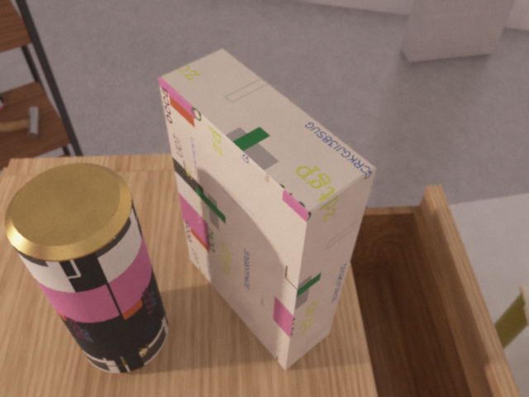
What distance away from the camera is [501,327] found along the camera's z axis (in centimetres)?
58.0

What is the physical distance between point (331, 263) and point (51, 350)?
0.190 metres

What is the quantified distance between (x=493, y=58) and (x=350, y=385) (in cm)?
226.1

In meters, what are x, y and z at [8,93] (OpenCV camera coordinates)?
(-0.762, -0.311, 1.498)

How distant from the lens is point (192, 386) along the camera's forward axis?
29.9 centimetres

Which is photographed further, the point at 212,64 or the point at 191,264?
the point at 191,264

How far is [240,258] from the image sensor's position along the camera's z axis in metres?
0.268

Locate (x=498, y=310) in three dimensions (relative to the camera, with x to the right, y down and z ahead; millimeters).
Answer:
(327, 157, 704)

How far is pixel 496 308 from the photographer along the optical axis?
0.707 metres

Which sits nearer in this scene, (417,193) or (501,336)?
(501,336)

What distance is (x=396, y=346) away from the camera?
0.480 m

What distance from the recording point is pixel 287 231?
0.205 meters

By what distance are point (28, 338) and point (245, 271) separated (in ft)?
0.500

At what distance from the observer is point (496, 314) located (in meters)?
0.700

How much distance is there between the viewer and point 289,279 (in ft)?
0.750

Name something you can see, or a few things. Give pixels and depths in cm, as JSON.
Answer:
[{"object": "can", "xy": [91, 262], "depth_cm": 20.8}]

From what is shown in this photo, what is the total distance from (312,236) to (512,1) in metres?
2.235
